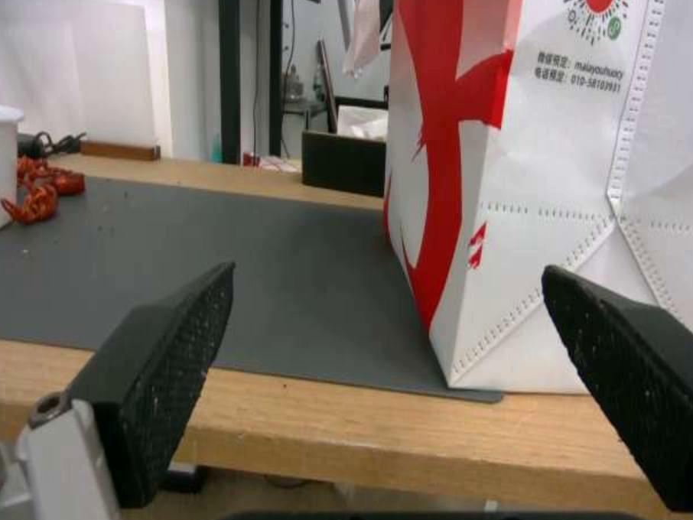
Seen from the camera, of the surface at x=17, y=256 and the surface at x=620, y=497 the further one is the surface at x=17, y=256.
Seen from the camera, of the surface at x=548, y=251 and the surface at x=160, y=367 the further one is the surface at x=548, y=251.
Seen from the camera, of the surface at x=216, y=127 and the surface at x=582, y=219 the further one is the surface at x=216, y=127.
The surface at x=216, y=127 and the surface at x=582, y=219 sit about 1045 mm from each other.
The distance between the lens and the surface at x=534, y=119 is 204 mm.
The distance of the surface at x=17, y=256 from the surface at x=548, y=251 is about 464 mm.
